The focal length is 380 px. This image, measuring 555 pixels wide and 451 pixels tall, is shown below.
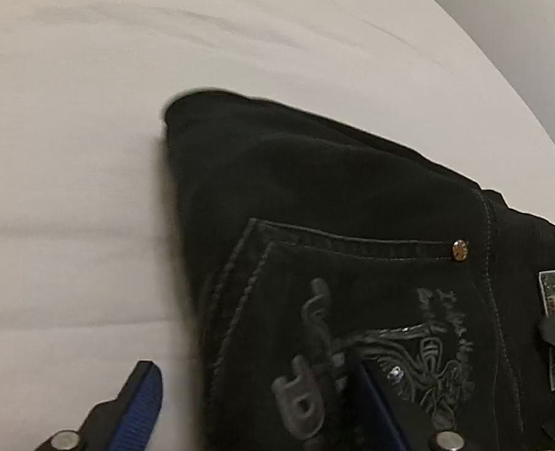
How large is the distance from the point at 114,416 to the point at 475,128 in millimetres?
394

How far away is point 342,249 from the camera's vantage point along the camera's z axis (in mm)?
140

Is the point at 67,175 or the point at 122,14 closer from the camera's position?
the point at 67,175

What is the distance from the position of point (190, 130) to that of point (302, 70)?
152mm

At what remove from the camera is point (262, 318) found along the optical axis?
11.4 centimetres

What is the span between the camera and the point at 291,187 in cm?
14.6

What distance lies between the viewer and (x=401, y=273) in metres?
0.148

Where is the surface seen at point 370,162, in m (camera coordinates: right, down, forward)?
(0.042, -0.029, 0.165)

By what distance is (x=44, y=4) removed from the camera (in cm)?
22.0

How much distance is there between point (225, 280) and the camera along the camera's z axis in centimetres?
11.7

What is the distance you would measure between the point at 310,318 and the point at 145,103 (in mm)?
152

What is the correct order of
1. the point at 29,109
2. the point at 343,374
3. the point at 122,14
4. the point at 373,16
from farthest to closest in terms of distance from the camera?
the point at 373,16
the point at 122,14
the point at 29,109
the point at 343,374

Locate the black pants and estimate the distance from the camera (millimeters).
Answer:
(353, 284), 135 millimeters

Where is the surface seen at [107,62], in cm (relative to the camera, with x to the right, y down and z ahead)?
(-10.5, -10.5, 20.6)

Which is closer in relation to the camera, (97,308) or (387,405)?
(387,405)

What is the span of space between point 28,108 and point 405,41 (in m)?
0.408

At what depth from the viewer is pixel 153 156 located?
0.589ft

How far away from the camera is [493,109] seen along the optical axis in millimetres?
407

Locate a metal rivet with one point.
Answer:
(459, 248)
